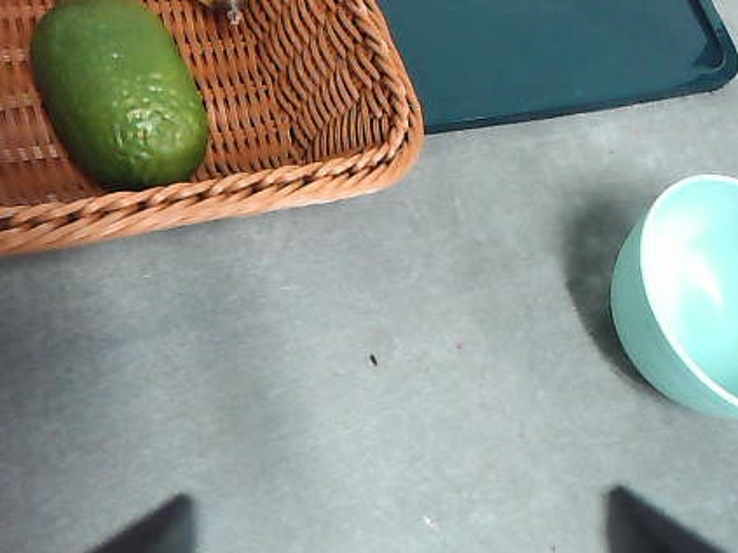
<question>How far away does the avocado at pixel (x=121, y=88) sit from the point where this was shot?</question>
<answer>roughly 28.3 centimetres</answer>
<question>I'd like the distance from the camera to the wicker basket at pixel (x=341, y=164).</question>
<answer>roughly 30.3 centimetres</answer>
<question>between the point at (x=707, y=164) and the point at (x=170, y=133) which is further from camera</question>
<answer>the point at (x=707, y=164)</answer>
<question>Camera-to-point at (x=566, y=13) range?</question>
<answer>roughly 47.2 centimetres</answer>
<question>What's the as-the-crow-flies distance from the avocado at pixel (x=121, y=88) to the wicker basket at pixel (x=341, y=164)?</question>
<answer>roughly 8.1 centimetres</answer>
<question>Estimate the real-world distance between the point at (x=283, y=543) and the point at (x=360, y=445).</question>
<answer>roughly 5.0 centimetres</answer>
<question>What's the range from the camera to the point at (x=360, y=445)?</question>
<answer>roughly 32.5 centimetres</answer>
